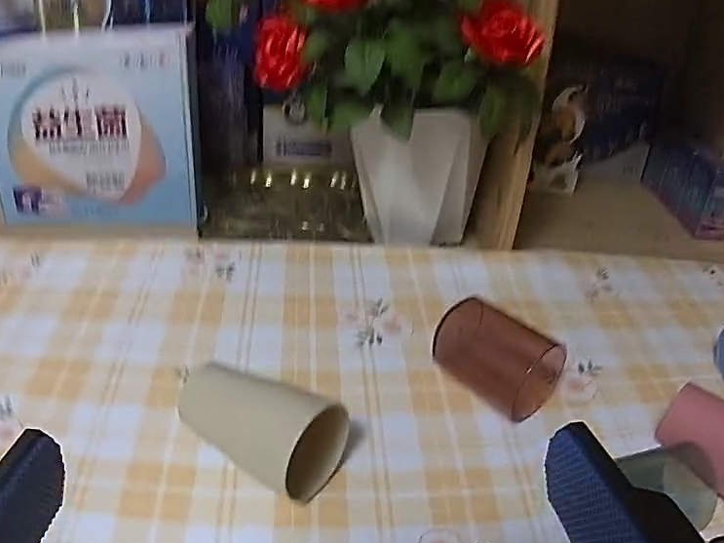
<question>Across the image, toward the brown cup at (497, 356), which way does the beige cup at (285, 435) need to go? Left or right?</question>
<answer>right</answer>
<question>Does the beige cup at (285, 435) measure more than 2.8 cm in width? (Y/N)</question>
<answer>Y</answer>
